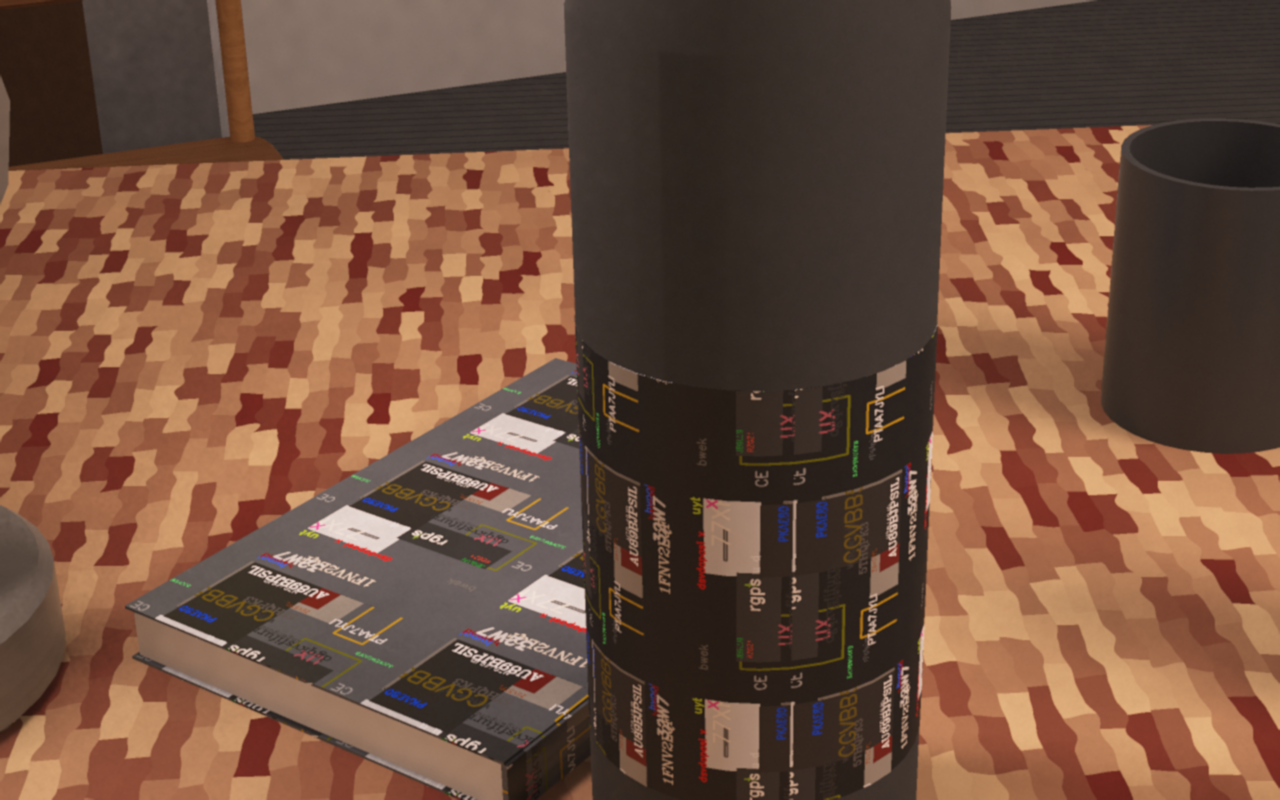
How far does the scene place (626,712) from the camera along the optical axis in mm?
533

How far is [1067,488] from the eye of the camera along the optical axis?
0.761 m

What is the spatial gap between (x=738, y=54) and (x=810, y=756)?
17.9cm

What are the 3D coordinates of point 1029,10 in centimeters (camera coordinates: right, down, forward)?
(83.8, -83.8, 456.9)

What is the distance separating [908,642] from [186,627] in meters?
0.238

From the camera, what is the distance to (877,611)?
1.685 ft

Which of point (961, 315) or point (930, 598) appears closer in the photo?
point (930, 598)

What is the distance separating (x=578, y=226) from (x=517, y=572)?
0.208 m

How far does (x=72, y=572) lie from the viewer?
72.0cm

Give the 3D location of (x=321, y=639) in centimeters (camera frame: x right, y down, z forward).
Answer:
(-9.6, 7.2, 64.2)

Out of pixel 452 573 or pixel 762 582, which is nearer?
pixel 762 582

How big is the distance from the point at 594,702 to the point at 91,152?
127.30 inches

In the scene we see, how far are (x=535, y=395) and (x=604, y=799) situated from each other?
26.1cm

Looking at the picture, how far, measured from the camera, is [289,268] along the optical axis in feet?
3.171

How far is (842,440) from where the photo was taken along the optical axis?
1.597 feet

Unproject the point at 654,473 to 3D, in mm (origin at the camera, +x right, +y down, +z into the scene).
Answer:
(3, 17, 495)

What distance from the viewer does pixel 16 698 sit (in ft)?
2.074

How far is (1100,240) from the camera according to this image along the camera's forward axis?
0.978 m

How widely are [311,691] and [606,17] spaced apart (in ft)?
0.829

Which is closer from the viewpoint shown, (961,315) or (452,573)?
(452,573)

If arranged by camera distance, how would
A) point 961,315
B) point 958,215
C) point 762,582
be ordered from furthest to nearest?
point 958,215, point 961,315, point 762,582

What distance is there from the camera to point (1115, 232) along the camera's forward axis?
79.1cm

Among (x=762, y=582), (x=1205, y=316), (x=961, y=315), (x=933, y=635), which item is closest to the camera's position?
(x=762, y=582)
